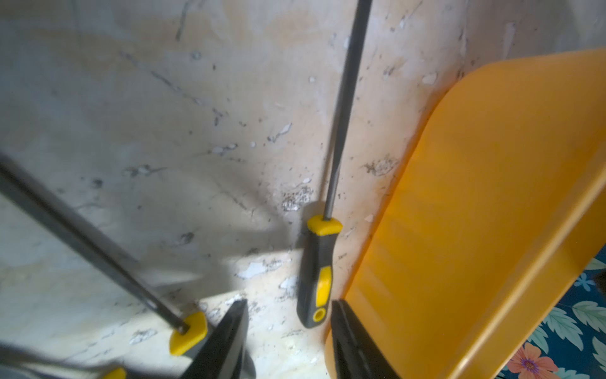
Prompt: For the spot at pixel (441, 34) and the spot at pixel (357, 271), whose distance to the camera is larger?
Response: spot at pixel (357, 271)

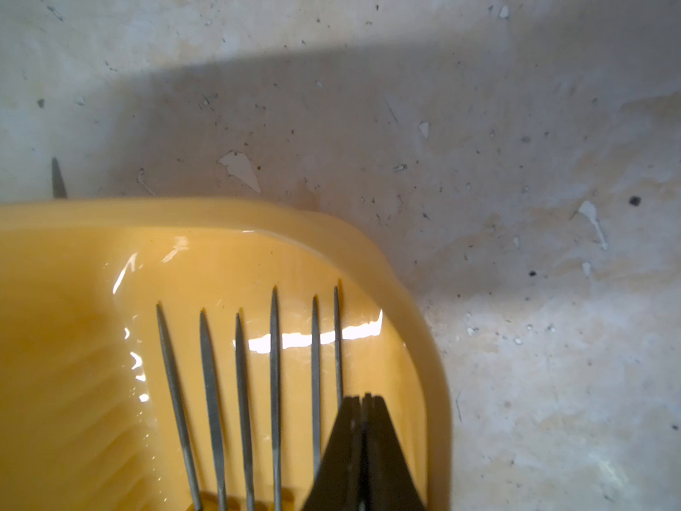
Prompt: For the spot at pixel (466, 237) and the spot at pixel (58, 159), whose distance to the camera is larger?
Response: spot at pixel (58, 159)

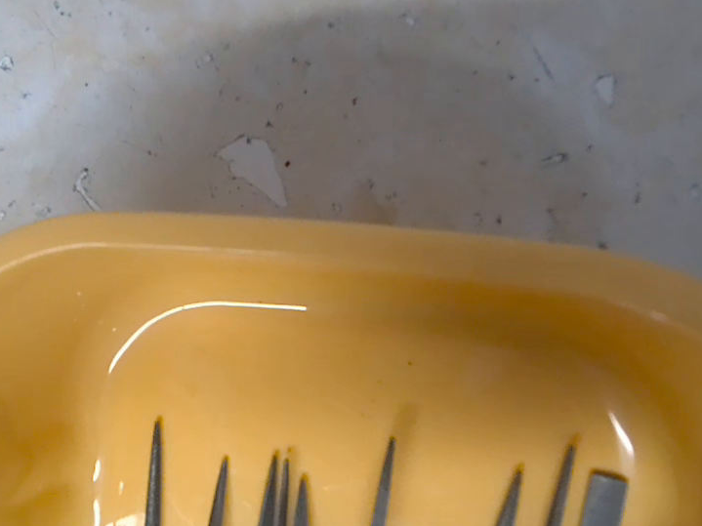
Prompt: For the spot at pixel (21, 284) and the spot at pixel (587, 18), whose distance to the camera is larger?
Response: spot at pixel (587, 18)

